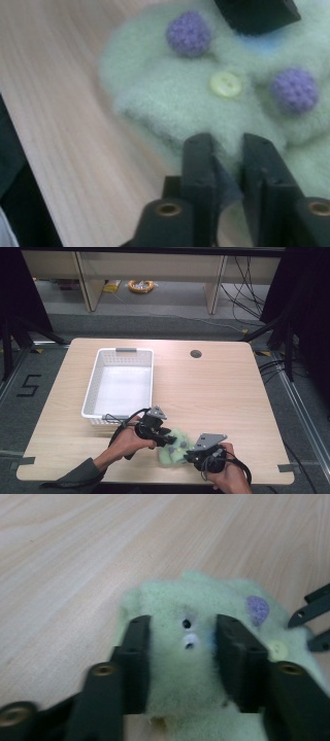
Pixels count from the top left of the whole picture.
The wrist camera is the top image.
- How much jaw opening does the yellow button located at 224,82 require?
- 1.0 centimetres
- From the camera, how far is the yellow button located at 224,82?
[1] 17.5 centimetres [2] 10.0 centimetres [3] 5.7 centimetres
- 2
